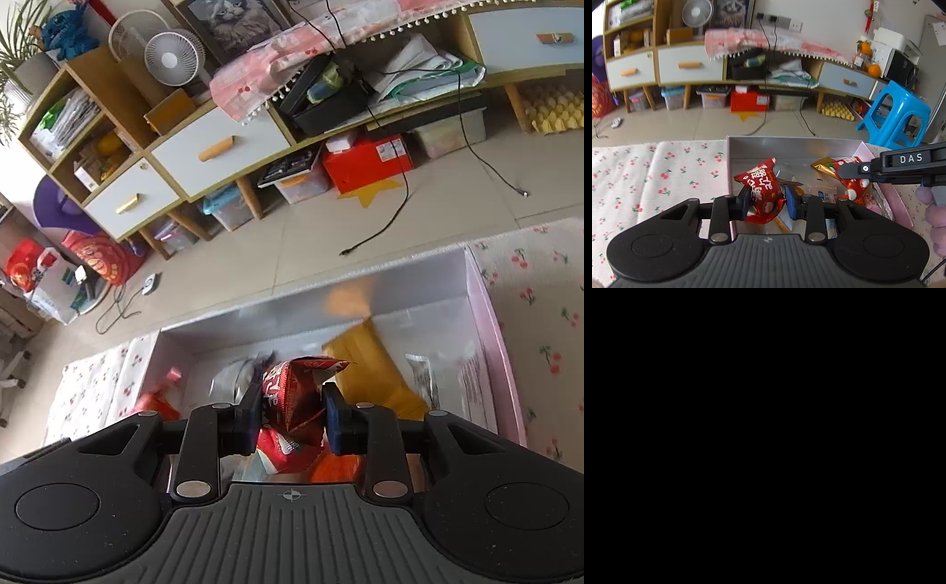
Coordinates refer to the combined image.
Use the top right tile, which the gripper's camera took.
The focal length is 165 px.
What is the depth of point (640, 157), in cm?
21.5
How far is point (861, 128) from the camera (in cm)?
106.8
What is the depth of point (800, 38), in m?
0.806
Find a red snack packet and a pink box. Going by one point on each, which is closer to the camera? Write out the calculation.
Red snack packet: pixel (763, 190), depth ≈ 14.1 cm
Pink box: pixel (729, 168), depth ≈ 18.1 cm
Compare the depths: 14.1 < 18.1
Closer: red snack packet
